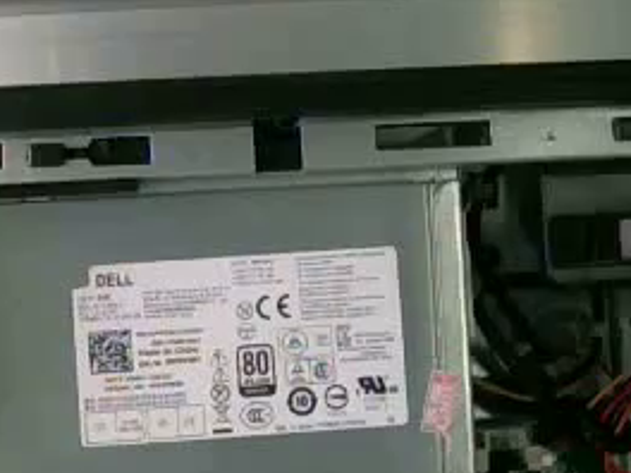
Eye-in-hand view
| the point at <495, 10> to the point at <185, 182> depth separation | 0.18 metres |
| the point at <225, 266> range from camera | 0.22 metres |
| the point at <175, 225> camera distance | 0.22 metres |
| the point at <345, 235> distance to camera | 0.23 metres |
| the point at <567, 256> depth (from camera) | 0.24 metres |
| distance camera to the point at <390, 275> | 0.23 metres |
